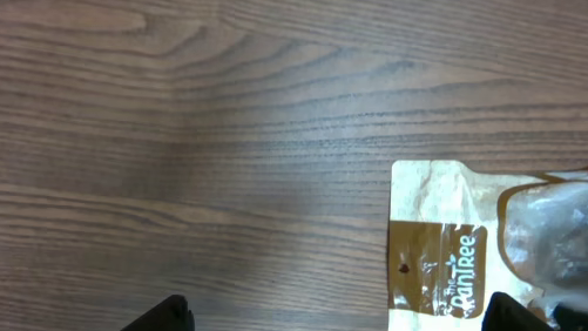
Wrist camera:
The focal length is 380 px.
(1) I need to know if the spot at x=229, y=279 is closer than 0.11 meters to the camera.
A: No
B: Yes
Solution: A: No
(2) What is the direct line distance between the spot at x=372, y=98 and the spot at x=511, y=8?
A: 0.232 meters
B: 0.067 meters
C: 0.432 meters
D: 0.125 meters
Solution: D: 0.125 meters
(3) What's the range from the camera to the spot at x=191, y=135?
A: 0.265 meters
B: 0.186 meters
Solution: A: 0.265 meters
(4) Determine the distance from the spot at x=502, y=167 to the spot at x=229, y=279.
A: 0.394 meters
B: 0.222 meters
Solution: B: 0.222 meters
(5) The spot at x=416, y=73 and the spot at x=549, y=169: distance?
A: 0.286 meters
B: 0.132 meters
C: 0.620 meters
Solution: B: 0.132 meters
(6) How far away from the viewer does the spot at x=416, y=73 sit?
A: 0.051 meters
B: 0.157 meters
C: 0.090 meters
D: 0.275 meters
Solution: D: 0.275 meters
